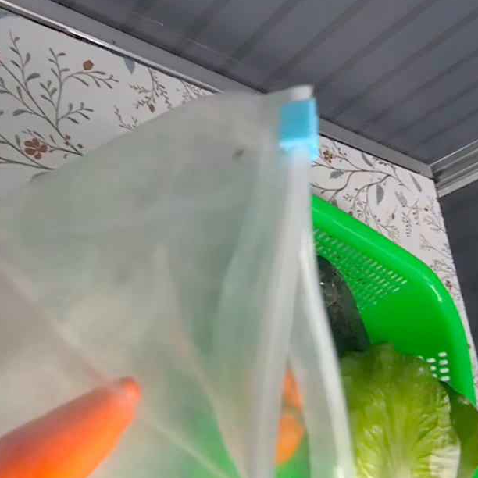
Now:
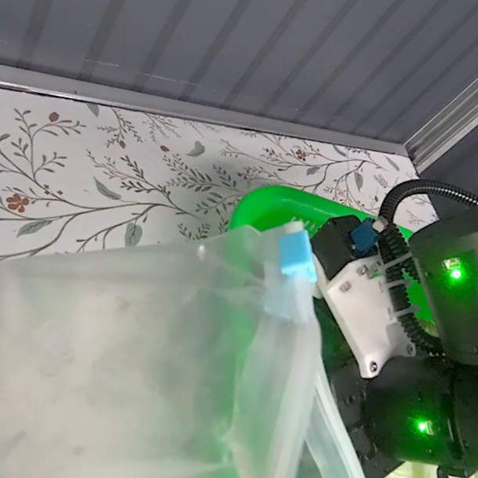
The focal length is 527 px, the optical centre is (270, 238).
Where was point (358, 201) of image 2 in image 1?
[375, 215]
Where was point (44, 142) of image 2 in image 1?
[73, 90]
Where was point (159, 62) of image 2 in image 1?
[205, 30]
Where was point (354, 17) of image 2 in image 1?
[412, 30]
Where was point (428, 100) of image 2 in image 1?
[465, 127]
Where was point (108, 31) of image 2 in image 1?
out of view
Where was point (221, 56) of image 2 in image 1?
[269, 38]
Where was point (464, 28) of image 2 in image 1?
out of view
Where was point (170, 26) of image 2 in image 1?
out of view
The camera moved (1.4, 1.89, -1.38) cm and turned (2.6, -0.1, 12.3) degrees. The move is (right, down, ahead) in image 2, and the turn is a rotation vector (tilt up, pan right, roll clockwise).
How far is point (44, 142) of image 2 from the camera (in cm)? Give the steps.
In image 1: (73, 90)
Lens distortion: small, but non-square pixels can throw off triangulation
Depth: about 43.9 cm
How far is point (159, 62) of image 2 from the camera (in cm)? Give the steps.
In image 1: (205, 30)
Lens distortion: small, but non-square pixels can throw off triangulation
Depth: about 54.1 cm
